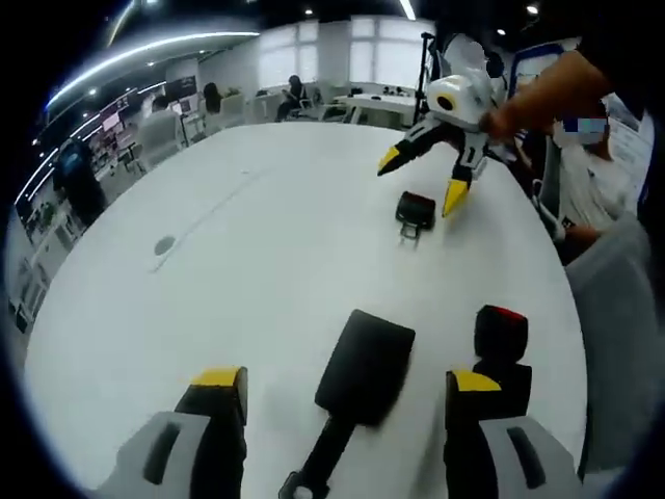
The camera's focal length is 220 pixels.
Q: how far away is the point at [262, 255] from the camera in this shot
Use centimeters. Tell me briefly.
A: 23.2 cm or so.
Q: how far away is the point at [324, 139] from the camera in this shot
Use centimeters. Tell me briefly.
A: 51.6 cm or so.
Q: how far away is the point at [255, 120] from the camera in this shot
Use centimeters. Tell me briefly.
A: 327.6 cm or so.
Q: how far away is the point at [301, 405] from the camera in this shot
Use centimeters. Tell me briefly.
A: 13.5 cm or so.
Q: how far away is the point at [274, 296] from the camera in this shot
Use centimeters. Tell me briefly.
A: 19.7 cm or so.
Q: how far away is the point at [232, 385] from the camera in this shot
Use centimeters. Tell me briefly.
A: 8.3 cm or so.
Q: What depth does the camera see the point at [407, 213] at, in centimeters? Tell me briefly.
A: Roughly 26.0 cm.
